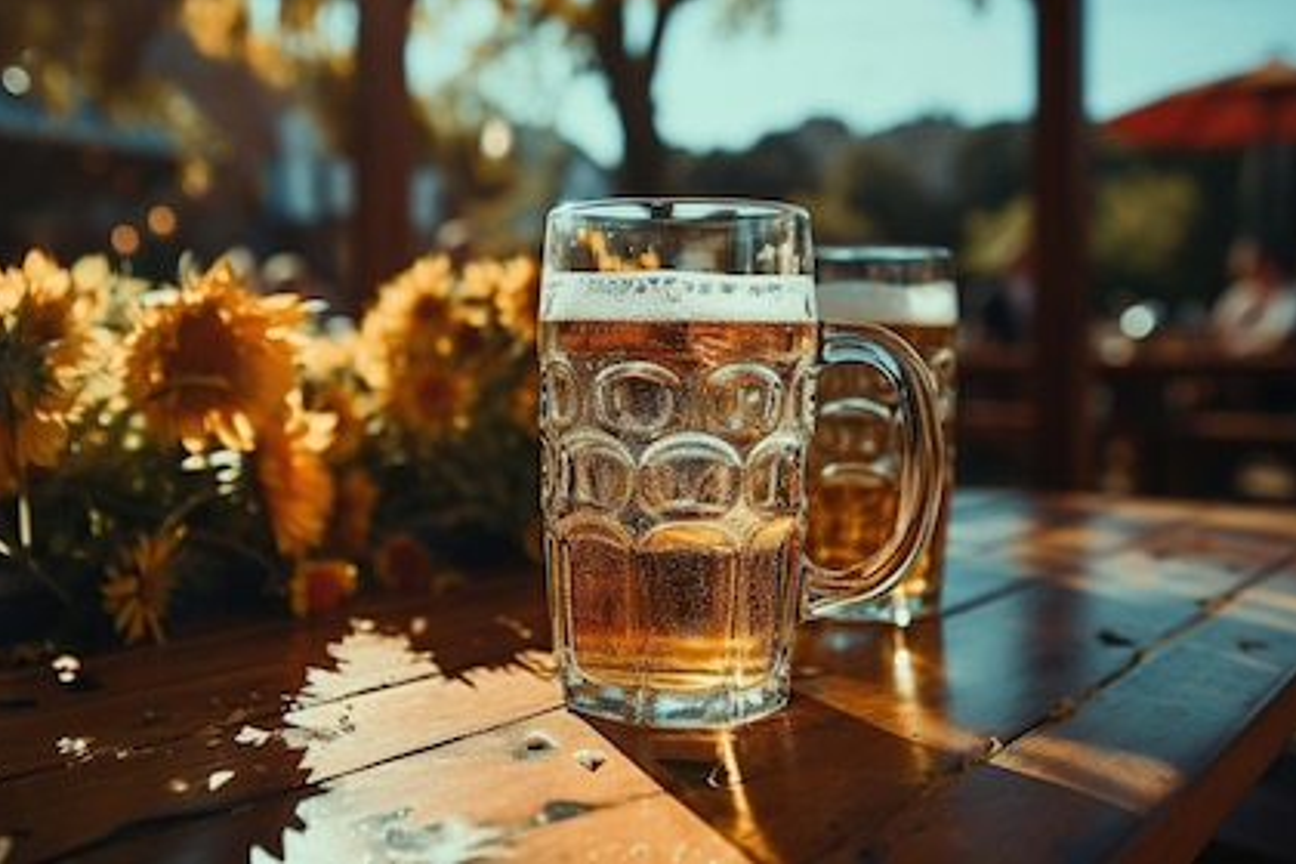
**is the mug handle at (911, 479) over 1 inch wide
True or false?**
true

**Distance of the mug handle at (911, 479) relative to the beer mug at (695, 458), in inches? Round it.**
3 inches

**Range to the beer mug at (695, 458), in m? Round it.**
0.55 metres

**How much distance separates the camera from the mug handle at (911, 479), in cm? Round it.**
56 centimetres

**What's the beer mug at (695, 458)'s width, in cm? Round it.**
14 centimetres

